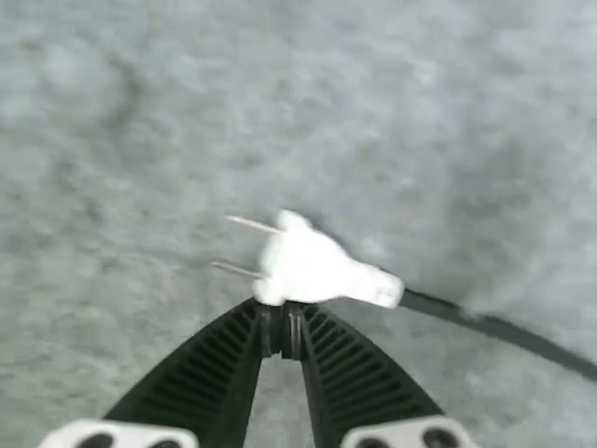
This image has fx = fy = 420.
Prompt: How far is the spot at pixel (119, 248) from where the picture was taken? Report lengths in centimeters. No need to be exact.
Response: 12 centimeters

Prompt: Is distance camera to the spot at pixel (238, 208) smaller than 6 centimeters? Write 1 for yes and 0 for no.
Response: 0

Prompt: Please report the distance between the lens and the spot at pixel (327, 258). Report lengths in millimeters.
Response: 117 millimeters

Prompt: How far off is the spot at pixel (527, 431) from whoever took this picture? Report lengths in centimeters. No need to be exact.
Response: 16 centimeters

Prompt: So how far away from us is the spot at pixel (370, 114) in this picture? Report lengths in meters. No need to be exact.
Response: 0.11 meters

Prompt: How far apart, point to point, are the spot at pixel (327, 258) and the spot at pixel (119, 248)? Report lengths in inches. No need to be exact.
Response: 2 inches

